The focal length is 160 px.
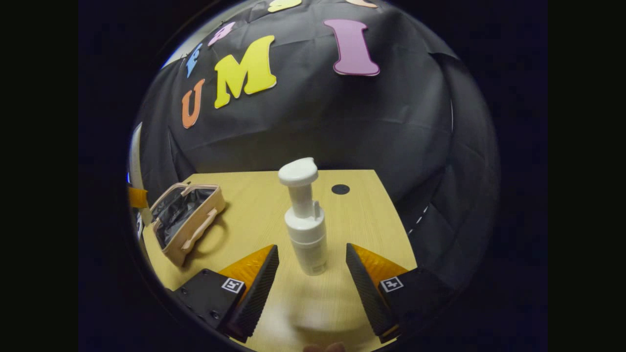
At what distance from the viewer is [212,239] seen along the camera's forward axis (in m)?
0.357

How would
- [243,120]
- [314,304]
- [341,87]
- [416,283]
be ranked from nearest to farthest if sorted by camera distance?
[416,283]
[314,304]
[341,87]
[243,120]

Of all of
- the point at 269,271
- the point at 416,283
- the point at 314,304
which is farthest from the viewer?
the point at 314,304

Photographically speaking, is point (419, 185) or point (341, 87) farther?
point (419, 185)

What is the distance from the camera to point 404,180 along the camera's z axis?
0.630 m

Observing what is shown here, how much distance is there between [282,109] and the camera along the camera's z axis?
1.718 feet

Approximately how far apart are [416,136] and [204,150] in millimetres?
998

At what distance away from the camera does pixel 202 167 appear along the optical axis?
0.770m

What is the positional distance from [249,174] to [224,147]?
8.02 inches

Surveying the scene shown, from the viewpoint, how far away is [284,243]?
0.331 m

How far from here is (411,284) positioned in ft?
0.205

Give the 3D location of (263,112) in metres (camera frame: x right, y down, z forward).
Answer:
(-0.187, -0.348, 0.541)

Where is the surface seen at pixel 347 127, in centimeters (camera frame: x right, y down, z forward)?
(13.0, -26.2, 53.6)

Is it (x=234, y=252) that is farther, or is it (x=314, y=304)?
(x=234, y=252)

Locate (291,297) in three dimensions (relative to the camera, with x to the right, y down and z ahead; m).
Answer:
(-0.036, 0.210, 0.218)

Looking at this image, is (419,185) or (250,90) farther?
(419,185)

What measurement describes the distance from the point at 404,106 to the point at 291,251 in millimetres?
630

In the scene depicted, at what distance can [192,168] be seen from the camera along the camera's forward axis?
0.793 meters

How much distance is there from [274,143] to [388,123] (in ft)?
1.497

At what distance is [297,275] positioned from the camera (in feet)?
0.845

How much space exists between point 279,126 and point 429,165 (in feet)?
2.168

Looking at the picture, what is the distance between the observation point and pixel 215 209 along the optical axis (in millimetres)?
406

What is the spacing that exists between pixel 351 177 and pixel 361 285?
49.0 centimetres
